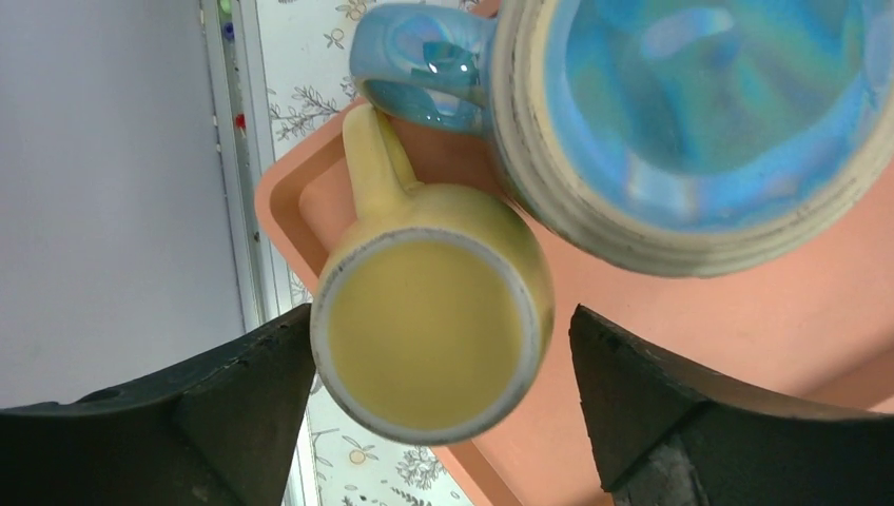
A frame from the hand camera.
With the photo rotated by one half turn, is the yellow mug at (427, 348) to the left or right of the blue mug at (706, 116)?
right
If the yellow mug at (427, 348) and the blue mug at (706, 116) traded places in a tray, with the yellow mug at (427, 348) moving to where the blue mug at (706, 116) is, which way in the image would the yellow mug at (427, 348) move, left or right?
right
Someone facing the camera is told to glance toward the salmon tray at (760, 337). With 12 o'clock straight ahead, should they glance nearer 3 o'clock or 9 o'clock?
9 o'clock
